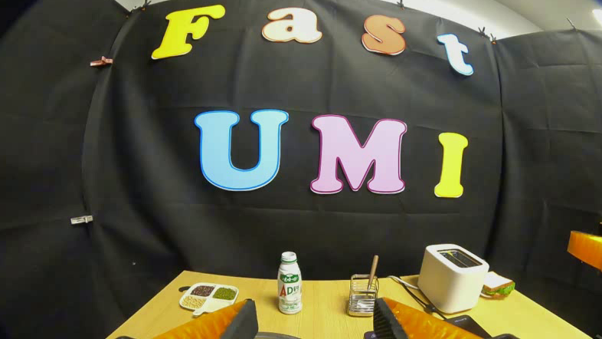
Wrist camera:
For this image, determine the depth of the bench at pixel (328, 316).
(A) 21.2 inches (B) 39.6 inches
A
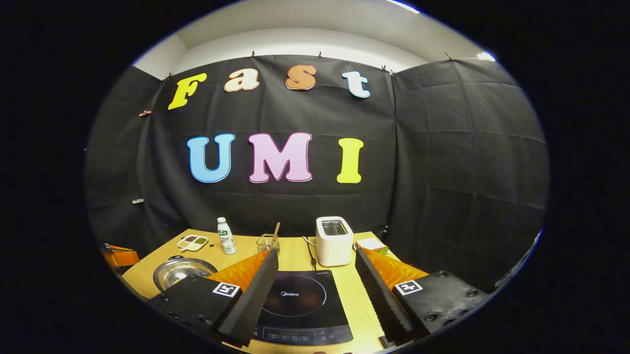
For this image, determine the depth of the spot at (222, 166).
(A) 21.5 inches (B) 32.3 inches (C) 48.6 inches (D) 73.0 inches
B
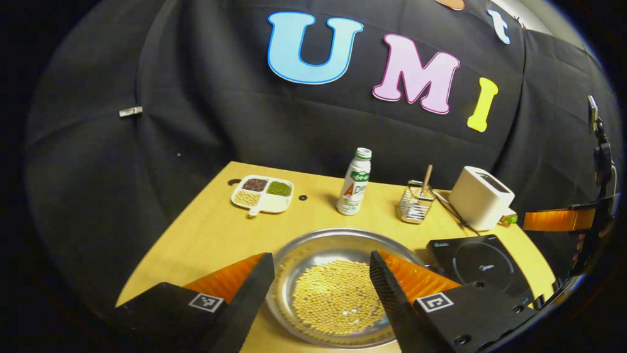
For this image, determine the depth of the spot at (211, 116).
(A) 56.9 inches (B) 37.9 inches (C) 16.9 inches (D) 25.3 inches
D
